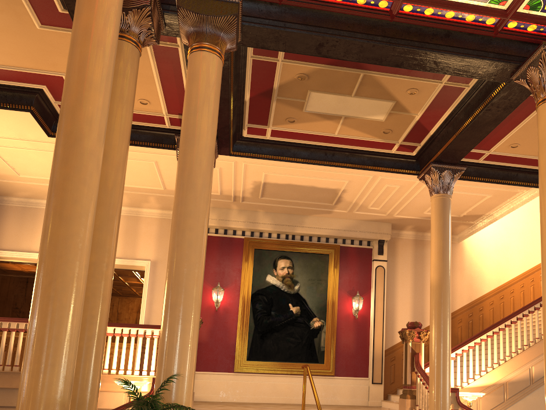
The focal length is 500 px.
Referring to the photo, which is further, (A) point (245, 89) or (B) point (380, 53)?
(A) point (245, 89)

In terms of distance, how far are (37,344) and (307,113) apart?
5591 millimetres

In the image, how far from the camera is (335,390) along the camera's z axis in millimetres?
12124

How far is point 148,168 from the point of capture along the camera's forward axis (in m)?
11.0

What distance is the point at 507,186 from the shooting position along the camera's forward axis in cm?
1053

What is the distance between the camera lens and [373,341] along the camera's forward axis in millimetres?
12510

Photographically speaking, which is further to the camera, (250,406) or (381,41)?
(250,406)

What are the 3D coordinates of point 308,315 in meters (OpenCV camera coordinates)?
(0.95, 2.81, 12.71)

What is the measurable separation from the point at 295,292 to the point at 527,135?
6.74 m

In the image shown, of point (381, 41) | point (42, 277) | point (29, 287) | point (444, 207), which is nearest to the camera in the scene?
point (42, 277)

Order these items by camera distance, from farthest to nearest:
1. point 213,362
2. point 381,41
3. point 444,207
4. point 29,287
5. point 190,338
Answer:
point 29,287 → point 213,362 → point 444,207 → point 381,41 → point 190,338

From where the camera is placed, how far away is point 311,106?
314 inches

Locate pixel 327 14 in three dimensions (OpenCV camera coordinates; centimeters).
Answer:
(59, -207, 600)

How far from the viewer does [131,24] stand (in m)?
5.49

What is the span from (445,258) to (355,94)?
3111mm

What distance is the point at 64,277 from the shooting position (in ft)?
12.5

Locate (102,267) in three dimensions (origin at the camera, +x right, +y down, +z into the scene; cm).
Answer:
(-154, 58, 471)

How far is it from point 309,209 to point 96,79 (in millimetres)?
8773

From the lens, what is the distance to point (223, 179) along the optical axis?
36.9 feet

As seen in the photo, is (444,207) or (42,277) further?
(444,207)

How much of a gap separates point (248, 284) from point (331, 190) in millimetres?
3298

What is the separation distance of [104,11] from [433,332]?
21.1 feet

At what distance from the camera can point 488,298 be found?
13507mm
